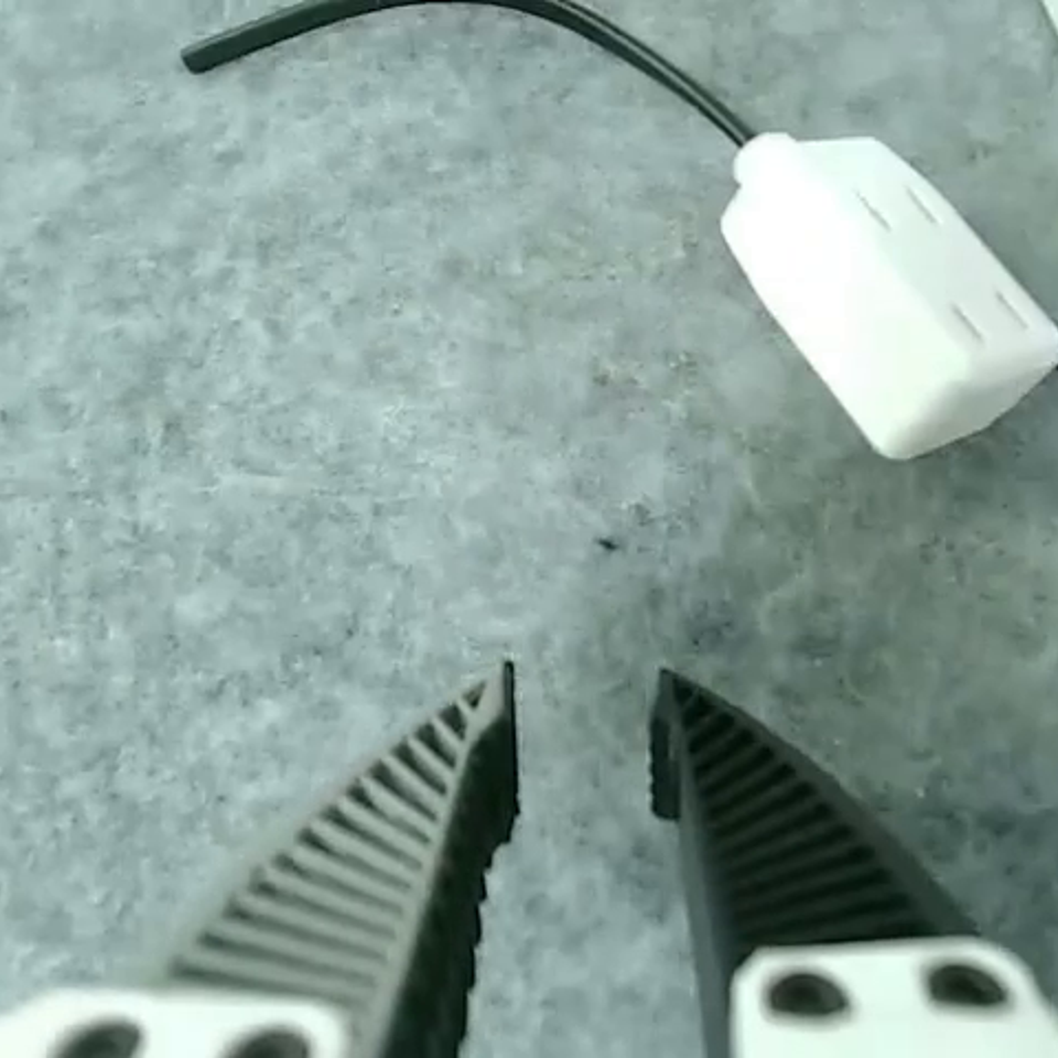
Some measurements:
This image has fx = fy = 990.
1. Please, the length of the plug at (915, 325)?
Best guess, 2.3 inches.
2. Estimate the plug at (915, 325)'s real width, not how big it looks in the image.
Around 1.3 inches across.
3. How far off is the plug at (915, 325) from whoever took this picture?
About 5.5 inches.
